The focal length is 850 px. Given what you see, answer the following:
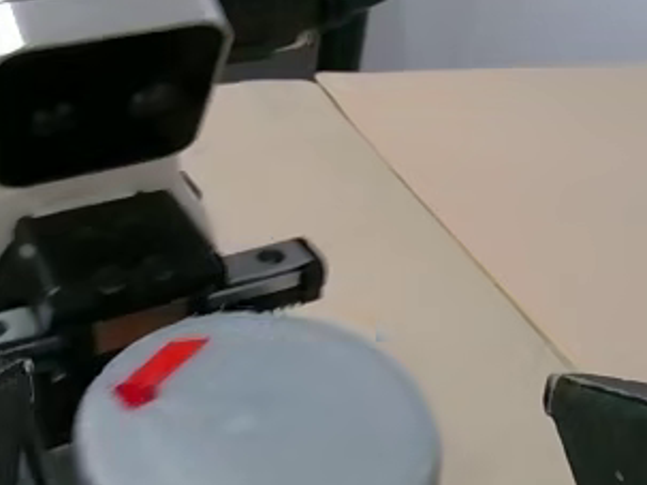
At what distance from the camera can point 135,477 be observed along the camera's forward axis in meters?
0.10

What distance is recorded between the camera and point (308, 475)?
0.10 meters

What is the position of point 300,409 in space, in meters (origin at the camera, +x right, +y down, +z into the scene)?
(-0.003, 0.023, 0.114)

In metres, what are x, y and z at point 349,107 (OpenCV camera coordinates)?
(0.019, -0.109, 0.707)

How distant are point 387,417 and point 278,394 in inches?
0.59

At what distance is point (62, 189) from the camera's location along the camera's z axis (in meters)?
0.17

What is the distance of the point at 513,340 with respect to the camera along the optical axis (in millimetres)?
461

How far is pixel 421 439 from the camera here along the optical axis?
0.11 metres

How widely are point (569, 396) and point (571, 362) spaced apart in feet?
1.20

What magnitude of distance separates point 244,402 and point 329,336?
1.9 centimetres

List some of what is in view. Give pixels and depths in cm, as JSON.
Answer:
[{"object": "lid", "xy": [257, 441], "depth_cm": 10.9}]

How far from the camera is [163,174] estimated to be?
7.15 inches

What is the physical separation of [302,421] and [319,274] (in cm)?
7.5

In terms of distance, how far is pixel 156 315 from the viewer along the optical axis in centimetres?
16.3

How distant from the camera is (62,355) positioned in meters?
0.16
